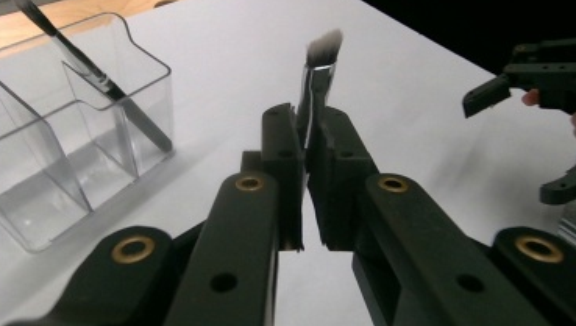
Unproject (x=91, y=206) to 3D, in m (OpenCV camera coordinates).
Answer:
(-0.142, 0.032, 0.240)

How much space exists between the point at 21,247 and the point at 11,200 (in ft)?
0.203

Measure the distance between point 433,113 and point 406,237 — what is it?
0.378 metres

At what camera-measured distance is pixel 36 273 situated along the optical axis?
212 millimetres

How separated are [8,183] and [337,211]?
17.6 centimetres

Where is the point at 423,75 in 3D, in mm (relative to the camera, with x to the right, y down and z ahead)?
(178, -115, 446)

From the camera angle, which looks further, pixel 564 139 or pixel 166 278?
pixel 564 139

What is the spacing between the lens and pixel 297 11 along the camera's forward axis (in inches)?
18.92

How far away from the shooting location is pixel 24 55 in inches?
7.80

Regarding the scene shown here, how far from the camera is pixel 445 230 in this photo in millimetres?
65

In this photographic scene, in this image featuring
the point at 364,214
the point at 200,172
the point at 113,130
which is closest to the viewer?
the point at 364,214

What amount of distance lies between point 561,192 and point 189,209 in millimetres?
258

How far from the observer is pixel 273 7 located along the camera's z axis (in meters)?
0.475

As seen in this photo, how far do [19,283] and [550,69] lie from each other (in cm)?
40.3

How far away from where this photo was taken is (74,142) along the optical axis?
0.622 feet

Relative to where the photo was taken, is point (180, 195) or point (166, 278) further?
point (180, 195)

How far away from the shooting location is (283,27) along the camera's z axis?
1.473 feet

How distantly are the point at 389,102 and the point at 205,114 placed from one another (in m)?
0.212

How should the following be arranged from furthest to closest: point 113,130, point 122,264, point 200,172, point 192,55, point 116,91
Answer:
point 192,55, point 200,172, point 116,91, point 113,130, point 122,264

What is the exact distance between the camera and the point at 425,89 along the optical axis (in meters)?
0.429

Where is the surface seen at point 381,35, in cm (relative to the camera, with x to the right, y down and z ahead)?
(13.5, -18.4, 49.0)

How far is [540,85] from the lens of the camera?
0.887 feet

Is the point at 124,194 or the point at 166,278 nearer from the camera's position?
the point at 166,278
